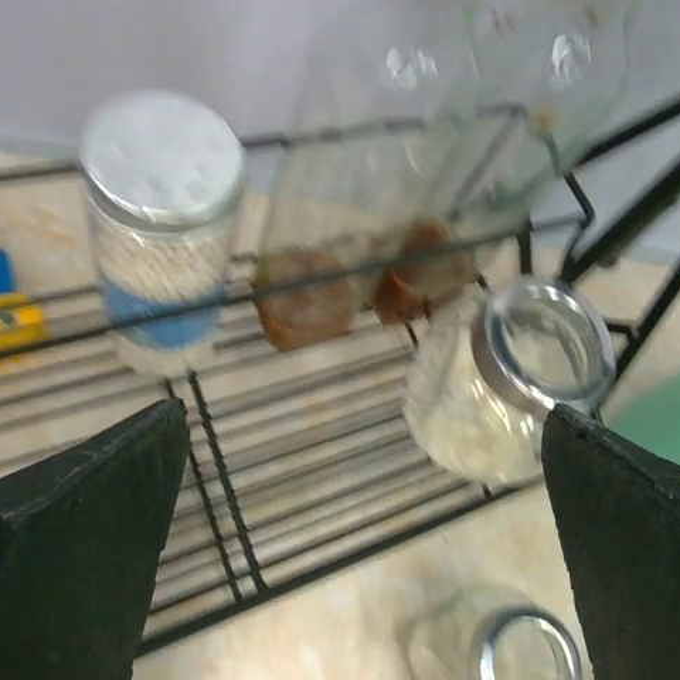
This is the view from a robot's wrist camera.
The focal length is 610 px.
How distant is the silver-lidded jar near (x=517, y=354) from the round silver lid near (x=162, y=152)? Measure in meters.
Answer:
Straight line: 0.174 m.
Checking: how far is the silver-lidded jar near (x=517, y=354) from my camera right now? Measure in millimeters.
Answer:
Roughly 283 mm.
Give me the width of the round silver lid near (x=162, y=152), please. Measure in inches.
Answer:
Around 2.3 in, I'd say.
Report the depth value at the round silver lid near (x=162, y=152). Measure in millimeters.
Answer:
About 215 mm.
